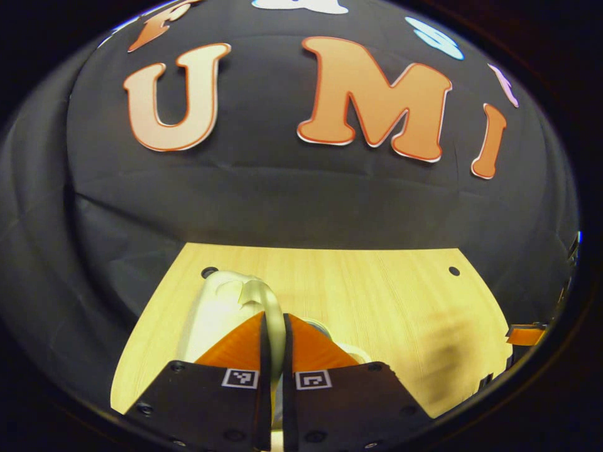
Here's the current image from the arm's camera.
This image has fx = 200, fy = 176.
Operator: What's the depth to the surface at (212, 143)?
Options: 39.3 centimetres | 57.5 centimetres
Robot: 39.3 centimetres
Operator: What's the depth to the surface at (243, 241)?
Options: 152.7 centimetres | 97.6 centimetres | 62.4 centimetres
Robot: 62.4 centimetres
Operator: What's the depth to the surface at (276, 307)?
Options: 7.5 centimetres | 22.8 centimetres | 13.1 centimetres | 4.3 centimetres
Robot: 13.1 centimetres
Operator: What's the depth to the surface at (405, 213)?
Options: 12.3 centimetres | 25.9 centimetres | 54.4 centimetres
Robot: 54.4 centimetres
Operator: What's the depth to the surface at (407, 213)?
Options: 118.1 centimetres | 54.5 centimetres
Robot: 54.5 centimetres
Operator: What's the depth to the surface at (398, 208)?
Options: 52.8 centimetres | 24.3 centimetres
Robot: 52.8 centimetres
